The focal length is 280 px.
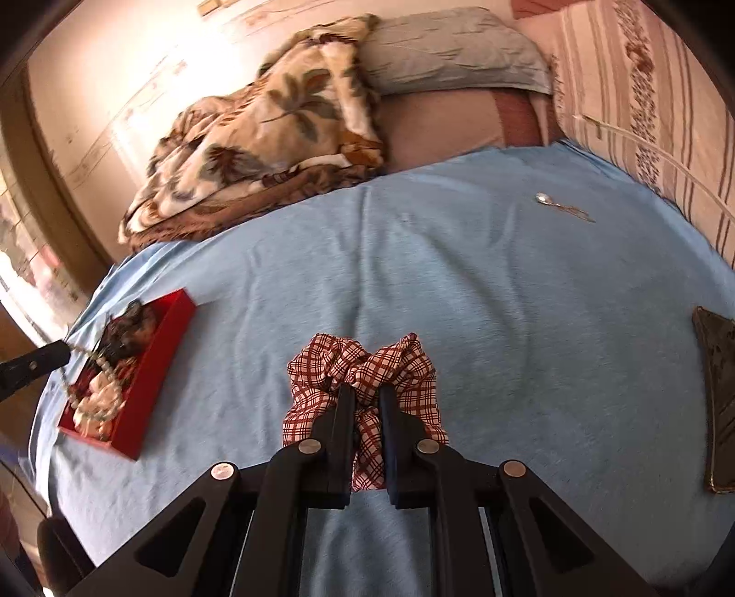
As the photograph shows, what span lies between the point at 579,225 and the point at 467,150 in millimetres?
325

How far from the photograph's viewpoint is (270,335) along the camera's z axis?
0.266 m

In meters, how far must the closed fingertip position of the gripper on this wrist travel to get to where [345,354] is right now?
0.021

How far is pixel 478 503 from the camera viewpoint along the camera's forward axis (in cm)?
6.1

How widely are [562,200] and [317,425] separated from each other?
0.374 meters

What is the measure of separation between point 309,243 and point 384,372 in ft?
0.934

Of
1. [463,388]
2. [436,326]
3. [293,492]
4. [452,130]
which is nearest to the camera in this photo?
[293,492]

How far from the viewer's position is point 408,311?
0.231 meters

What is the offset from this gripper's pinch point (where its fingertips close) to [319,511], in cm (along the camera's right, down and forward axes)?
(-2.7, 7.8, 0.9)

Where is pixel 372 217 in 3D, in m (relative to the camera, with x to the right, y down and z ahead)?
(0.014, -0.135, 0.363)

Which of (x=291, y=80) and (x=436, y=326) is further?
(x=291, y=80)

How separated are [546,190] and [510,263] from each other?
0.182 m

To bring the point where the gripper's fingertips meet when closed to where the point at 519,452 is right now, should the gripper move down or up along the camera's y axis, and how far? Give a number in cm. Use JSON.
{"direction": "down", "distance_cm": 3.9}

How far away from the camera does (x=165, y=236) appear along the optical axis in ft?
1.928

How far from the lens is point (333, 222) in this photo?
0.388 m

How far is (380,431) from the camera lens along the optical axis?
0.099 meters

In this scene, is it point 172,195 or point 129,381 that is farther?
point 172,195

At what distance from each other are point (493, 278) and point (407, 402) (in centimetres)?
15.4

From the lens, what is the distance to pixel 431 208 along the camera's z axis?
0.336 meters

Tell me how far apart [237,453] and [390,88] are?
1.896ft

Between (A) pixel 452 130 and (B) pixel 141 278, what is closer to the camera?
(A) pixel 452 130

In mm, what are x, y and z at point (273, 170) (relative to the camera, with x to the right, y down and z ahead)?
(-173, -286, 473)

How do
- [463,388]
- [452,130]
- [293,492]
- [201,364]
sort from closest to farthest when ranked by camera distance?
[293,492] < [463,388] < [201,364] < [452,130]

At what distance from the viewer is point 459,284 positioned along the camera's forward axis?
23.1 cm

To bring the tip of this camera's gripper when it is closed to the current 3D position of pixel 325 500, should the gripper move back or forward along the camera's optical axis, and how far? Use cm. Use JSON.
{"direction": "back", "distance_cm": 6.7}

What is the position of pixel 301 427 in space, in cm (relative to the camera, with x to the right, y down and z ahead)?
(-2.7, 4.8, 11.5)

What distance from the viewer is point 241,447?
183 mm
